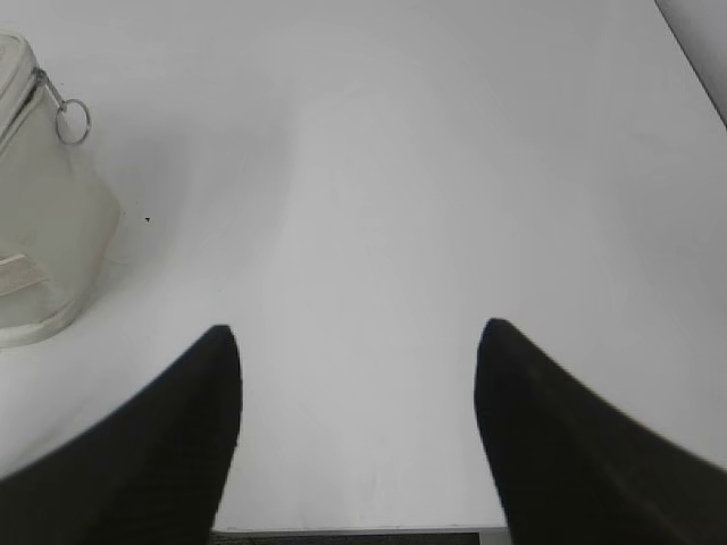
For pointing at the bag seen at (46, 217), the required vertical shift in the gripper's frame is down.
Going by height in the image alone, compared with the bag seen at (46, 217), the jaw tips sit lower.
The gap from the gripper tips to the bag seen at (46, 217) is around 294 millimeters.
